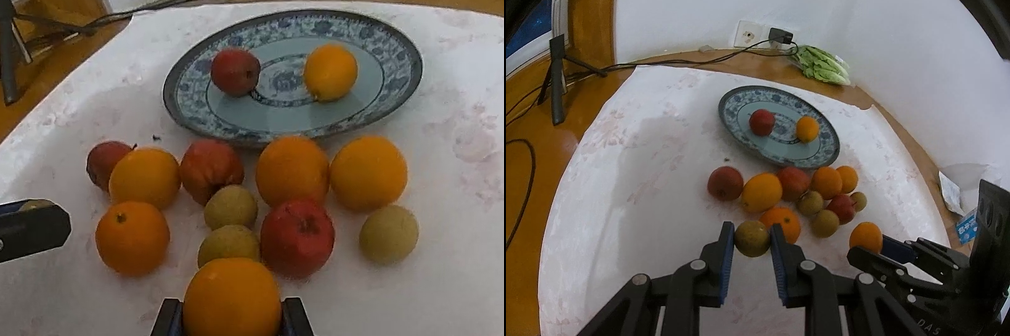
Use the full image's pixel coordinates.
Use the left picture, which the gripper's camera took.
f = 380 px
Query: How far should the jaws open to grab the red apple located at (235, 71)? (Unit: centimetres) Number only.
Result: 3.2
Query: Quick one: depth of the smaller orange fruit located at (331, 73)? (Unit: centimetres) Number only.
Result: 20.5
